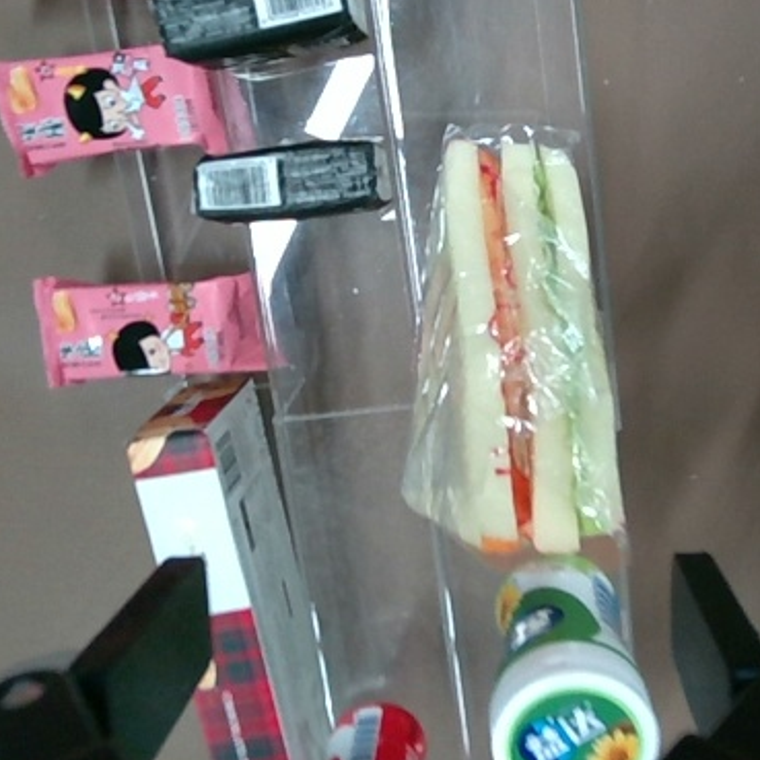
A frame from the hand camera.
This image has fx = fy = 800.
the sandwich at (520,351) sideways distance from gripper (cm): 1.6 right
offset from gripper axis to the yoghurt bottles at (571,701) (cm): 3.3 right, 9.1 down
EE-frame vertical error the sandwich at (520,351) (cm): 2.3 up
the sandwich at (520,351) forward offset from fingertips along the approach axis (cm): 9.4
